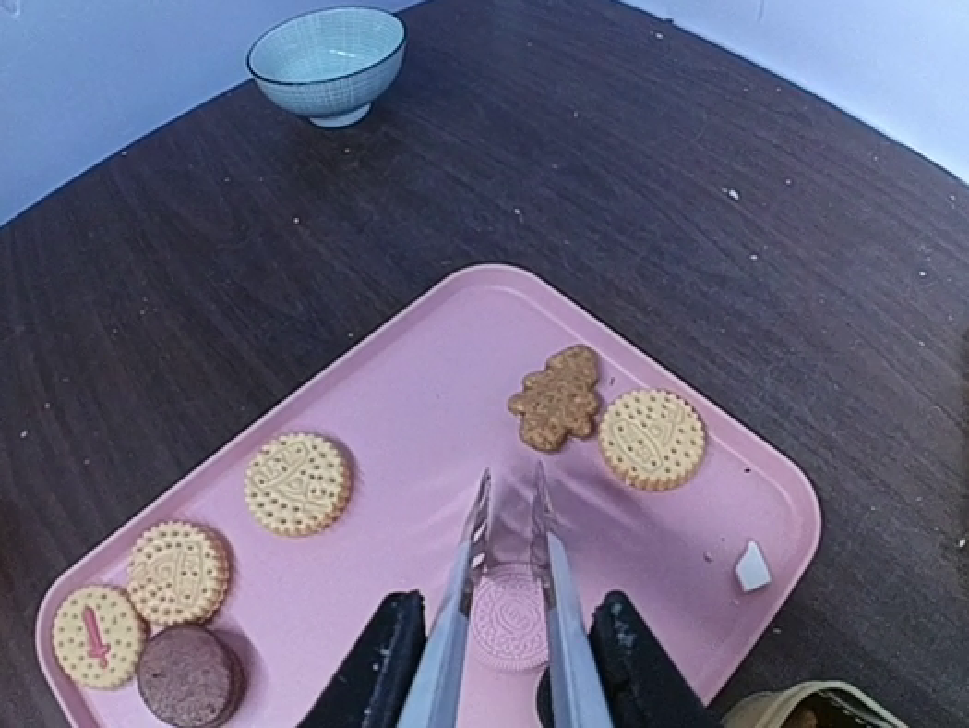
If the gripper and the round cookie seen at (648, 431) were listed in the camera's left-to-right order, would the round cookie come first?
no
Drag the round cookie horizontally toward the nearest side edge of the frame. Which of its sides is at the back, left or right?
left
